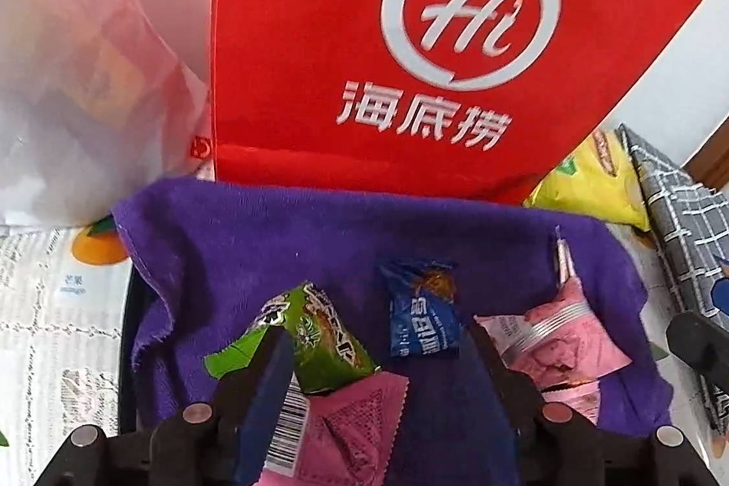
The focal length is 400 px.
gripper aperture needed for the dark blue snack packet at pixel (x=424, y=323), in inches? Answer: I'd estimate 1.5in.
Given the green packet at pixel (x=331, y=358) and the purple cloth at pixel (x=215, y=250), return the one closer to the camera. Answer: The green packet is closer to the camera.
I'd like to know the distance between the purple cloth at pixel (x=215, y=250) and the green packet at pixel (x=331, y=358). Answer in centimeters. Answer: Best guess: 9.7cm.
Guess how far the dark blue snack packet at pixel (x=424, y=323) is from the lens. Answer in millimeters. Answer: Depth: 218mm.
